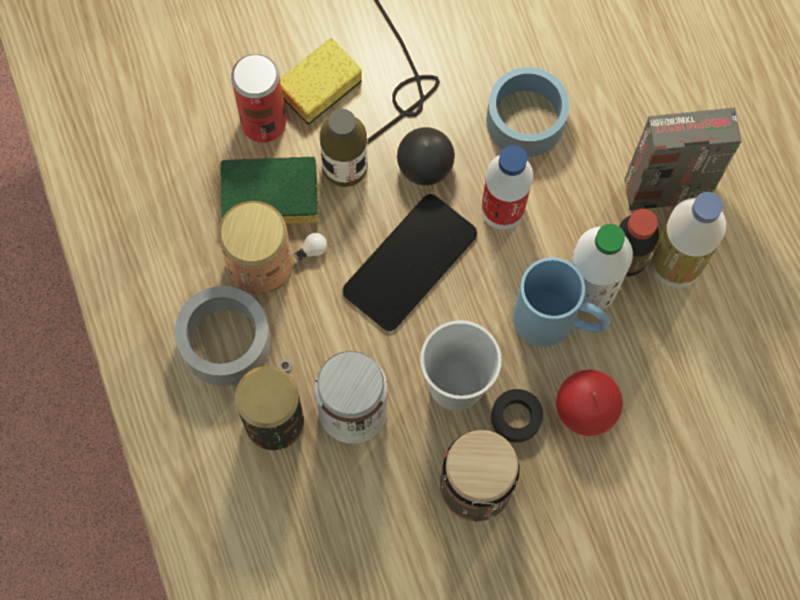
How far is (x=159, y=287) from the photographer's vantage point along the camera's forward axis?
1804 mm

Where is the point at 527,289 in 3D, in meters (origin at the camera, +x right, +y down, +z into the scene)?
(0.142, -0.012, 1.778)

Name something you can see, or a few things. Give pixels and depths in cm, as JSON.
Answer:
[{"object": "bottle", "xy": [507, 188], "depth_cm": 171.6}, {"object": "sponge", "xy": [320, 80], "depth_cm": 184.4}]

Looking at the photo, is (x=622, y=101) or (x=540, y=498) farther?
(x=622, y=101)

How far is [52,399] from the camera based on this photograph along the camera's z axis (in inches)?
97.26

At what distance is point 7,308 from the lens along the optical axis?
2513mm

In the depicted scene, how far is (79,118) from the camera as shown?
186.4cm

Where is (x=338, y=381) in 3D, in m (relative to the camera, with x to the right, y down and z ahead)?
(-0.063, 0.084, 1.639)

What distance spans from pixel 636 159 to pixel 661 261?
0.382 feet

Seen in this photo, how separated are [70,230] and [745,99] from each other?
31.59 inches

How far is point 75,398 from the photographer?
2471mm

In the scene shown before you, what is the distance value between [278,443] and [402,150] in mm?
360

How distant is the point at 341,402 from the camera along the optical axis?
1.632 meters

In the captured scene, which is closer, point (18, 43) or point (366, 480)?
point (366, 480)

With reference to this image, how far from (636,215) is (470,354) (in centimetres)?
23.5

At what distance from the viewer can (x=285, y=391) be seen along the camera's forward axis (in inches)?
64.76

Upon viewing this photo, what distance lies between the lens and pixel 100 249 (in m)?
1.817
